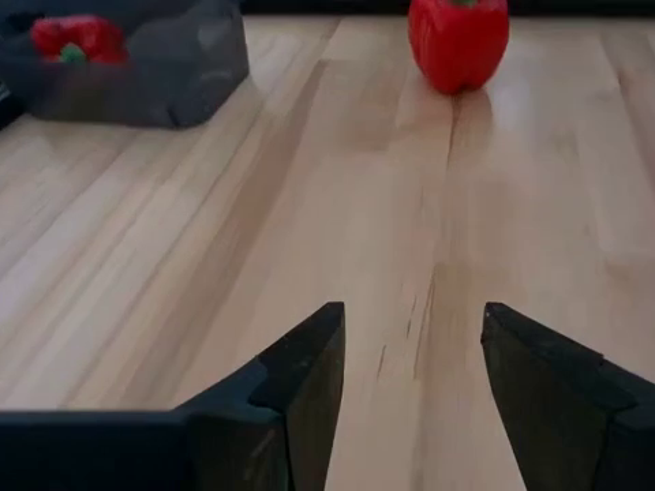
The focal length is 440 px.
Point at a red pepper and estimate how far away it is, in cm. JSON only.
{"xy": [460, 27], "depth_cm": 33.0}
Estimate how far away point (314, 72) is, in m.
0.42
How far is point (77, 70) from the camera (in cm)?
33.8
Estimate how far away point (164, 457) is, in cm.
3.6
